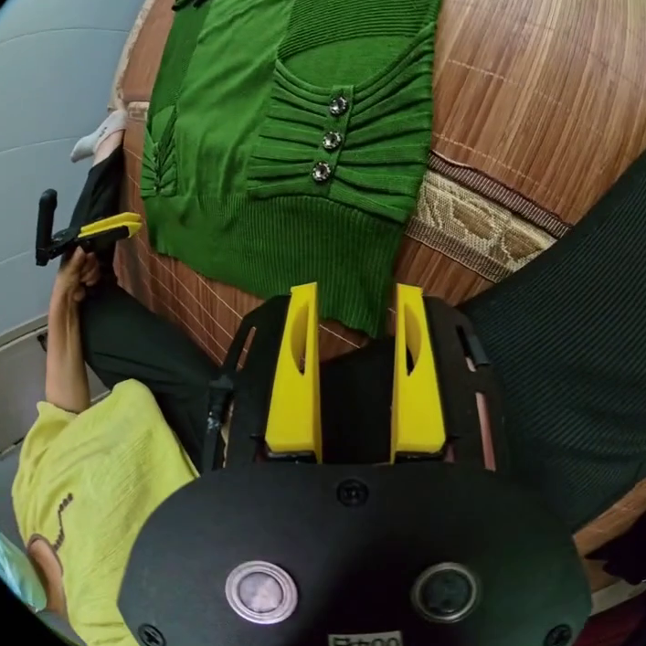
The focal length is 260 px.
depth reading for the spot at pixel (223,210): 26.1 centimeters
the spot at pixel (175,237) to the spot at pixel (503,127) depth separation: 26.4 centimeters
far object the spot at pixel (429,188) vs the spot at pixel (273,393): the spot at pixel (429,188)
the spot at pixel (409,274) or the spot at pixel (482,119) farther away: the spot at pixel (409,274)
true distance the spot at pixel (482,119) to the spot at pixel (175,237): 43.5 centimeters
